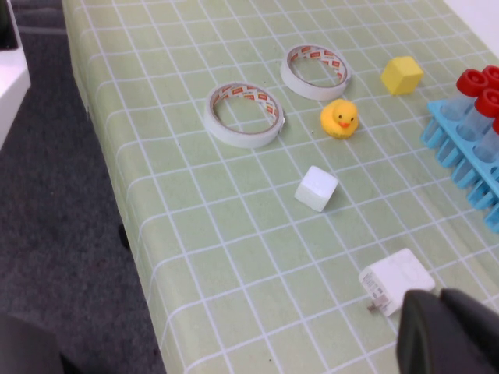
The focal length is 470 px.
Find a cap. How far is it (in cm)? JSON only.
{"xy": [472, 82], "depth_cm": 53.2}
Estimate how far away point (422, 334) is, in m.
0.093
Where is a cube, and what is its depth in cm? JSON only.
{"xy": [316, 188], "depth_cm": 49.3}
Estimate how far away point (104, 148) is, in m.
0.567
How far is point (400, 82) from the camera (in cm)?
62.5
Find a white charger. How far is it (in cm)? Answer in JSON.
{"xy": [399, 273], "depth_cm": 45.6}
